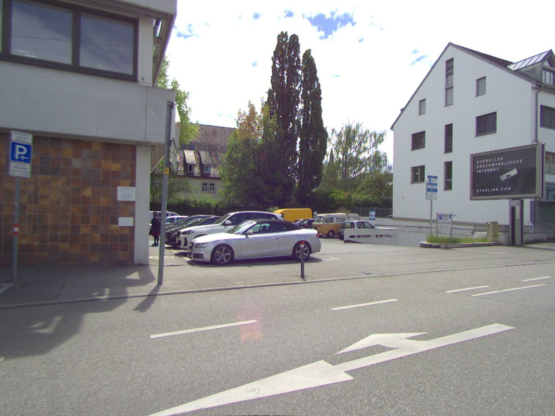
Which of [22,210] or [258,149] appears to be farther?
[258,149]

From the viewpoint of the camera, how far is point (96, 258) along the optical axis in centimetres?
937

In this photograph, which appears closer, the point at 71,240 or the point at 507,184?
the point at 71,240

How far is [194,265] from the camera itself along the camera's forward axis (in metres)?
9.82

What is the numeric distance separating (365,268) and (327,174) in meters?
63.7

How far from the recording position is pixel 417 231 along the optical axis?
110 ft

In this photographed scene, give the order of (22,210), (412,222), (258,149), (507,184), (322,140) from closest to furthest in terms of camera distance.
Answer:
(22,210) < (507,184) < (412,222) < (258,149) < (322,140)

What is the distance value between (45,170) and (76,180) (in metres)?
0.76

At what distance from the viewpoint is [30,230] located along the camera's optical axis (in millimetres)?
8692

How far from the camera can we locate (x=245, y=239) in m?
10.7

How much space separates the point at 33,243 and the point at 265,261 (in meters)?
6.45

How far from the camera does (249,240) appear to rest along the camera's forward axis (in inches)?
423

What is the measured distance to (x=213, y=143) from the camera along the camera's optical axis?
67.5 meters

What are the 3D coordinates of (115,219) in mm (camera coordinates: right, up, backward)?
(-4637, -318, -9573)

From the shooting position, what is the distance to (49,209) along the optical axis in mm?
8867

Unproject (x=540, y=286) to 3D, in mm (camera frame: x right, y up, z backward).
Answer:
(5681, -1628, -7630)

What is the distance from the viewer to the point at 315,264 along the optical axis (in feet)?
33.8

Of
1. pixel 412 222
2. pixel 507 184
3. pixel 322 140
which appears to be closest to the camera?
pixel 507 184

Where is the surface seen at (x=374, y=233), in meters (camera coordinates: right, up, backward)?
(7.55, -1.92, -27.09)

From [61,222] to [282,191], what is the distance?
1573 inches

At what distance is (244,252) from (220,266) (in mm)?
1231

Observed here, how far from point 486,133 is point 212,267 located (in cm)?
2712

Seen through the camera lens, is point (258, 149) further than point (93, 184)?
Yes
